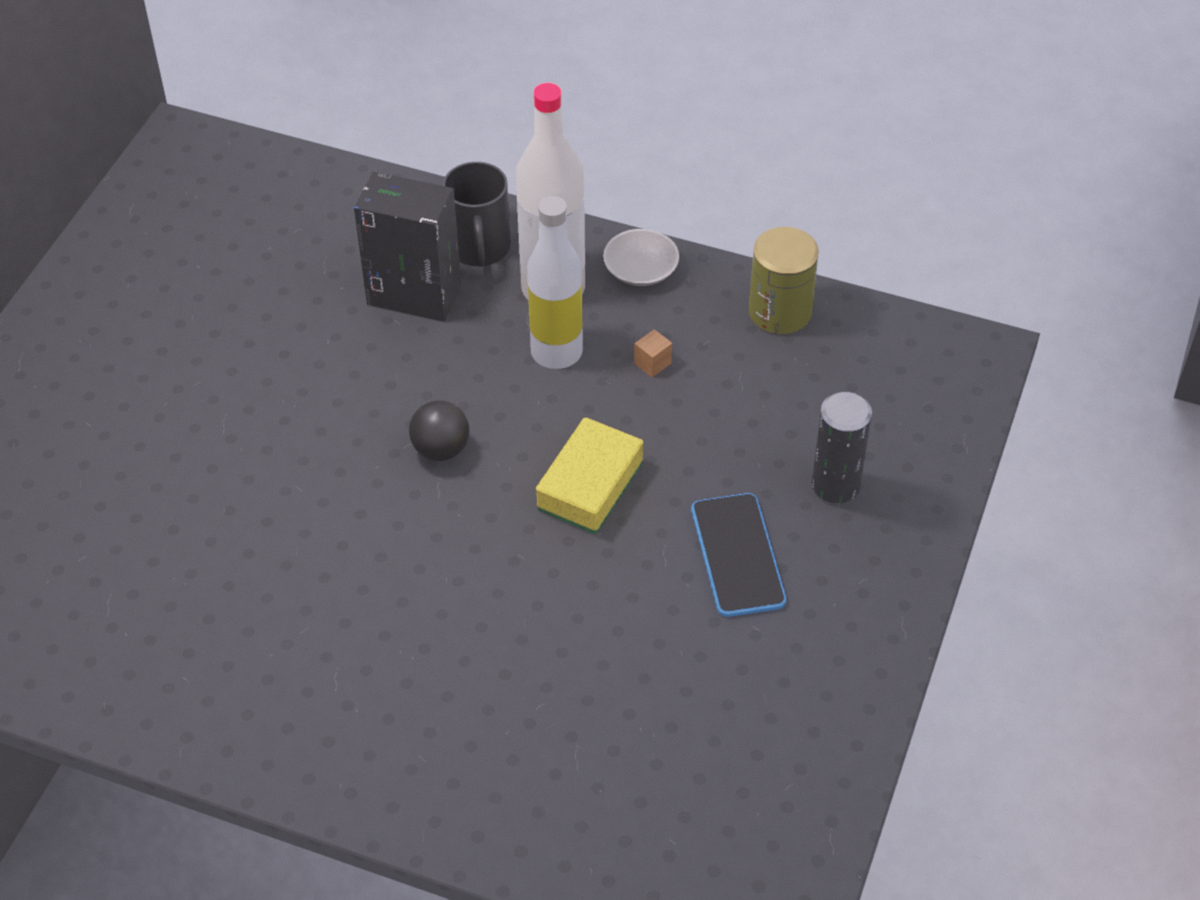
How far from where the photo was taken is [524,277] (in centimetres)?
237.1

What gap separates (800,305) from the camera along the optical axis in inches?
91.40

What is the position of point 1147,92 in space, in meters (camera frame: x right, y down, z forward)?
(1.019, -0.666, 3.762)

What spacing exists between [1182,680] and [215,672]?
5.033ft

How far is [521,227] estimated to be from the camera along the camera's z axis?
230.8cm

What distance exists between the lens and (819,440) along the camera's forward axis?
2.14 m

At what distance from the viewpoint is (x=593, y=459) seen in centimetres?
219.1

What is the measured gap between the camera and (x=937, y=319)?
7.781 feet

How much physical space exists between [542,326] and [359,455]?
0.823ft

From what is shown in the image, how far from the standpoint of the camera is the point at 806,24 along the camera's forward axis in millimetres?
3887

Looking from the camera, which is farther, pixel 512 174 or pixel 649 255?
pixel 512 174

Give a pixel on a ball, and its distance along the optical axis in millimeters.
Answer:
(439, 430), 2192 millimeters

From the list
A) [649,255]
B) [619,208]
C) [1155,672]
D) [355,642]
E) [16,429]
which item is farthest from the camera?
[619,208]

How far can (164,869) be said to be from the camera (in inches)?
109.08

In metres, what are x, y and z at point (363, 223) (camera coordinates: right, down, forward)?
(-0.267, -0.255, 2.279)

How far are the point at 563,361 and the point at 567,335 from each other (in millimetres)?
43

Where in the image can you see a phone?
(738, 555)

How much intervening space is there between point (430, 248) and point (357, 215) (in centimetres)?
8.9

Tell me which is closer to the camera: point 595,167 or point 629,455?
point 629,455
